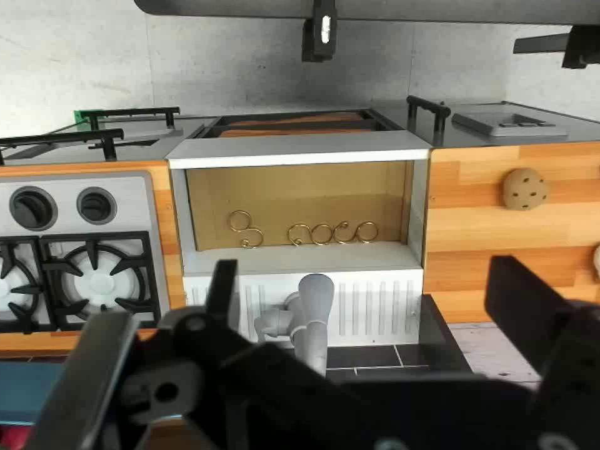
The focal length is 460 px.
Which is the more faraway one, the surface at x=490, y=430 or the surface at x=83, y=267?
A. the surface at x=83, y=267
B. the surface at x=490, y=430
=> A.
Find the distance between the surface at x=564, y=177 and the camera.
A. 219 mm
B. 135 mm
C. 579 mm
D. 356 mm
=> C.
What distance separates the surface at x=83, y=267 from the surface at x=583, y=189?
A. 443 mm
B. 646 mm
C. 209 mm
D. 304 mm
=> B.
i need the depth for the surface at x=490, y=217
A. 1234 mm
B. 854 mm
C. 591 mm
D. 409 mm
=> C.
